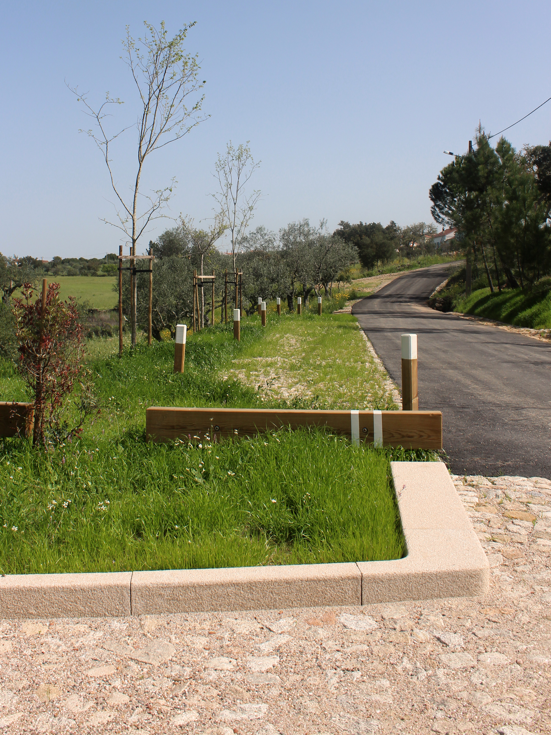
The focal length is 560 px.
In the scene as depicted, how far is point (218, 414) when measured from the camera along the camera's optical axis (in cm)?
506

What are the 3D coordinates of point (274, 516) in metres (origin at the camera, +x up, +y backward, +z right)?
(-0.95, -3.61, -0.01)

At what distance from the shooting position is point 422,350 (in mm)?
14016

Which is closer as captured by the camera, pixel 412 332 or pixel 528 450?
pixel 528 450

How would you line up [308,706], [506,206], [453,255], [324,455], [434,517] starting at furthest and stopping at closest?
[453,255] → [506,206] → [324,455] → [434,517] → [308,706]

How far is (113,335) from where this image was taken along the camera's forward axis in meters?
38.9

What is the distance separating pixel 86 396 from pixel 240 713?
12.1ft

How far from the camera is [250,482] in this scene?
4.11 meters

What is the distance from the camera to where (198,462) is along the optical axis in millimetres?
4535

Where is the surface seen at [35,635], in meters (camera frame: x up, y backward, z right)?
(-1.30, -2.74, -1.17)

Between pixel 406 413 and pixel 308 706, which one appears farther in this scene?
pixel 406 413

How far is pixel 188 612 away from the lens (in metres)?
2.89

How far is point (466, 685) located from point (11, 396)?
268 inches

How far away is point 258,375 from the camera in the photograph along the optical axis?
992 centimetres

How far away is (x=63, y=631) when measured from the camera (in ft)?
9.10

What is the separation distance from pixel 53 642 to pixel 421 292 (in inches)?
1742

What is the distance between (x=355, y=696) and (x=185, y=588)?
1.02 m

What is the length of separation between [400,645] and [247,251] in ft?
135

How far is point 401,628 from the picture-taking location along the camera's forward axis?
272 cm

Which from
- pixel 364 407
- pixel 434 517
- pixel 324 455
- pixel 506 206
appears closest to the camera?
pixel 434 517

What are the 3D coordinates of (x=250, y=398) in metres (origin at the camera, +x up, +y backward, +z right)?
(-0.39, -7.11, -0.32)

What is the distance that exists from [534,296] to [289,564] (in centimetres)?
2247
